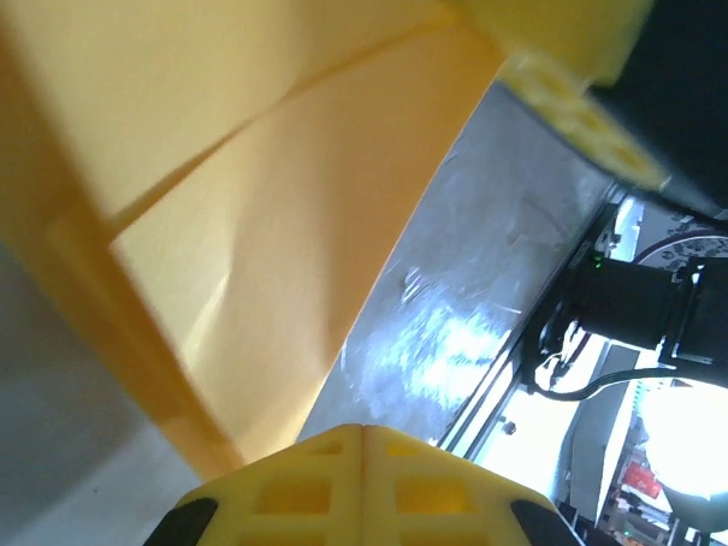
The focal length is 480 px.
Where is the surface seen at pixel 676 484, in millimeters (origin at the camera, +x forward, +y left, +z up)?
(735, -490, -331)

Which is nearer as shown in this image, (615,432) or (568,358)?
(568,358)

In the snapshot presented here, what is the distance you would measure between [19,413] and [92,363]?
0.50 inches

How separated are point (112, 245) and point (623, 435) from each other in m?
0.857

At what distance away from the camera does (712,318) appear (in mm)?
304

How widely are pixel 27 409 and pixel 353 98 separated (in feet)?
0.258

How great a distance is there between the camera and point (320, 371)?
4.32 inches

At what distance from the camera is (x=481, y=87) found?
0.098 m

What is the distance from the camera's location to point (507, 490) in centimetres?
6.6

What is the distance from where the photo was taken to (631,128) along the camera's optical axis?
0.261 ft

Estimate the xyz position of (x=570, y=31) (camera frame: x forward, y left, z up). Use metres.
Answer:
(0.076, -0.033, 0.039)

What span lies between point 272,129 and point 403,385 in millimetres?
128

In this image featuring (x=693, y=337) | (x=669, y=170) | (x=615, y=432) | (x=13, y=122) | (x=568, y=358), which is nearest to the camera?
(x=13, y=122)

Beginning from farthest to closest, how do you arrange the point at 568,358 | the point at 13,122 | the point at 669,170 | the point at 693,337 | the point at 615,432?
the point at 615,432
the point at 568,358
the point at 693,337
the point at 669,170
the point at 13,122

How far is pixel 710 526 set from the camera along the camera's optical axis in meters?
0.707

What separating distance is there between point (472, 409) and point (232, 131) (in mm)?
226

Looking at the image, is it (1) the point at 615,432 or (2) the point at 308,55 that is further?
(1) the point at 615,432

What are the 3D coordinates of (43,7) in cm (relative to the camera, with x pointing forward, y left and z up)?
(6.0, 4.1, 3.4)

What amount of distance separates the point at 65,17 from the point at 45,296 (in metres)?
0.041

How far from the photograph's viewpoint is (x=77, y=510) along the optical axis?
3.48 inches

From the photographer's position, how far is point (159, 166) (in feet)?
0.244

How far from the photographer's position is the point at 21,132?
6.4cm
